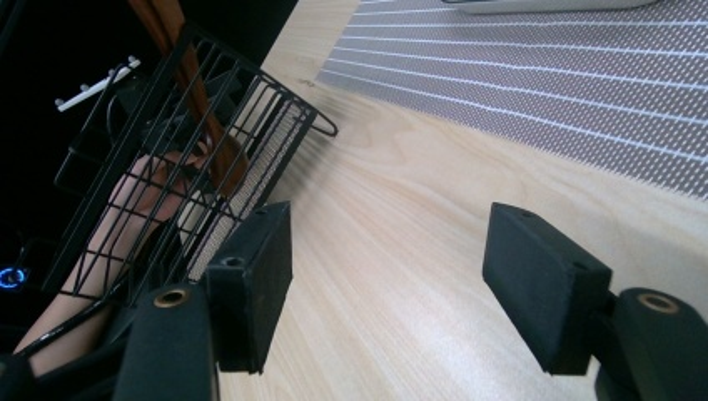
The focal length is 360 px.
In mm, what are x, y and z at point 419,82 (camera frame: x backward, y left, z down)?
(-246, -45, -80)

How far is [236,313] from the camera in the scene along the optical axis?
0.230 ft

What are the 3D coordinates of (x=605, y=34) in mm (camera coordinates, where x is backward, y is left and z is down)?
(-163, -114, -75)

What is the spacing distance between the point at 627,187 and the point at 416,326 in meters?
0.106

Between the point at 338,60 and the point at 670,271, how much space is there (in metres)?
0.308

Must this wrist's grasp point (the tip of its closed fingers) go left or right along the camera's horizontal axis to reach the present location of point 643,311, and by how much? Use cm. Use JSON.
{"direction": "right", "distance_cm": 4.0}

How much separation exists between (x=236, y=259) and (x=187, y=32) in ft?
0.671

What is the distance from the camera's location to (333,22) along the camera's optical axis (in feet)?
1.316

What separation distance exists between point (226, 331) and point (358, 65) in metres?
0.288

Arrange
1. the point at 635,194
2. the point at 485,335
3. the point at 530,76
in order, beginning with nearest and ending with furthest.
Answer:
the point at 635,194
the point at 485,335
the point at 530,76

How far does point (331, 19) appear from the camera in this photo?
0.407m

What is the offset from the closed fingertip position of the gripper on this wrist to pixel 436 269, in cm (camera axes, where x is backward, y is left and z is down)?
(-6.9, -3.3, 2.8)

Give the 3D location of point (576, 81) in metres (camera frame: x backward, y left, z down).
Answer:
(-0.164, -0.101, -0.054)

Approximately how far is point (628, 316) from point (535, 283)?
0.020 m

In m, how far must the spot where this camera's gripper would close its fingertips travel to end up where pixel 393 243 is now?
0.100

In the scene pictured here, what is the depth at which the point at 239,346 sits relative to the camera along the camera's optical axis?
72mm

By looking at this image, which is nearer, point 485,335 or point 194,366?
point 194,366

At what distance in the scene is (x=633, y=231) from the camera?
12.8 centimetres

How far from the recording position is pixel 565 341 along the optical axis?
71 mm

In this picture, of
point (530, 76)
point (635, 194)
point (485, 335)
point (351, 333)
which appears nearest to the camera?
point (635, 194)

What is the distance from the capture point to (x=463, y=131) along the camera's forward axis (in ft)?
0.667

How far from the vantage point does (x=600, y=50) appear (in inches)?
6.35

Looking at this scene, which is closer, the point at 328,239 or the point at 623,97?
the point at 623,97

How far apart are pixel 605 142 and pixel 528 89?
50 mm

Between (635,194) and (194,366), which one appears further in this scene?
(635,194)

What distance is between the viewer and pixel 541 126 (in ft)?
0.552

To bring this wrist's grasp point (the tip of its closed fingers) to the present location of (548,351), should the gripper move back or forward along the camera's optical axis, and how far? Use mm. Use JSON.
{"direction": "back", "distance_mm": 38}
